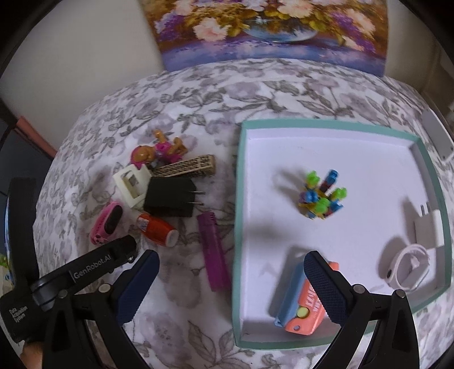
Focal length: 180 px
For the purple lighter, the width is 0.8 inches.
